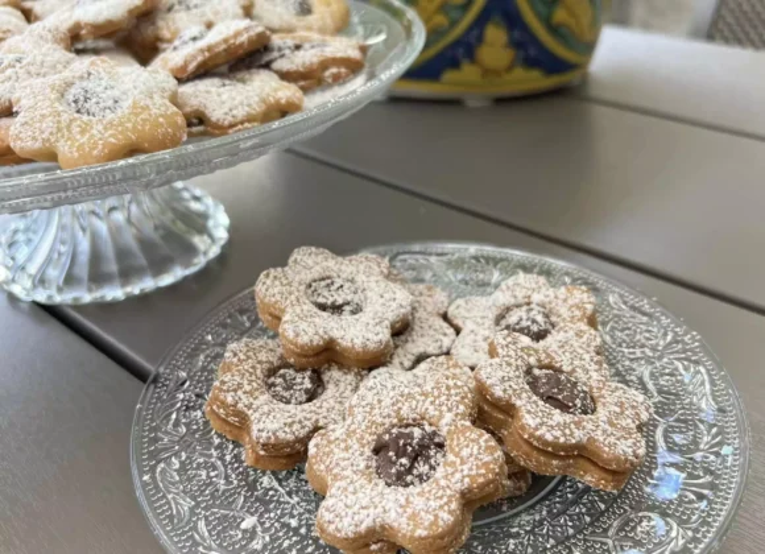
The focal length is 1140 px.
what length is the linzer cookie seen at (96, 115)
Approximately 5.5 centimetres.
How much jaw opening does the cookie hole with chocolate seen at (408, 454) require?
Approximately 2.1 centimetres.
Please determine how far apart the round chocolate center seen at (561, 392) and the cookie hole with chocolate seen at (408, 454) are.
Approximately 5.2 centimetres.
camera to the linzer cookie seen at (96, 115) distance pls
Approximately 38.5 centimetres.
